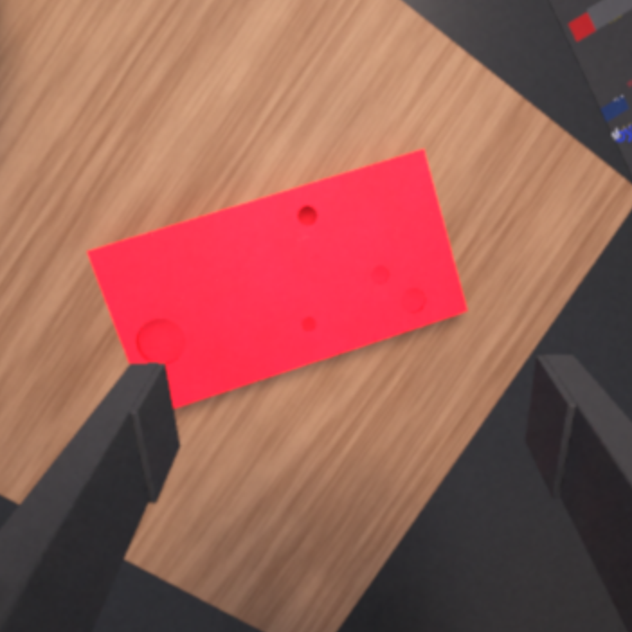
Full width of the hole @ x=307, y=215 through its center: 1 centimetre
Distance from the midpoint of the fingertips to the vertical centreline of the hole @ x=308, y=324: 2 centimetres
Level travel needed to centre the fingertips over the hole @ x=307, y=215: 4 centimetres
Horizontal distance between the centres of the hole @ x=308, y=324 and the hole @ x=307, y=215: 6 centimetres
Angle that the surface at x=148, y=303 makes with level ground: 0 deg
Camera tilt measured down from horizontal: 78 deg
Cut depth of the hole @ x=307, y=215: 1 centimetre
